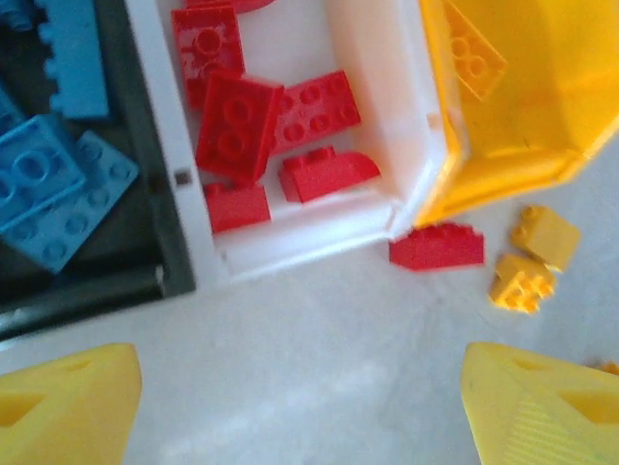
Suppose a person claims the yellow brick at <542, 234> is closer to the lens than the blue brick at <26, 171>. Is that person right or wrong?
(1) wrong
(2) right
Answer:
1
From the camera's view, does putting your hand on the left side of the blue brick at <26, 171> and pushing move the blue brick at <26, 171> toward the yellow brick at <542, 234>?
(1) yes
(2) no
Answer:
1
In pixel coordinates, is x of the blue brick at <26, 171> minus x of the yellow brick at <542, 234> negative or positive?
(1) negative
(2) positive
Answer:
1
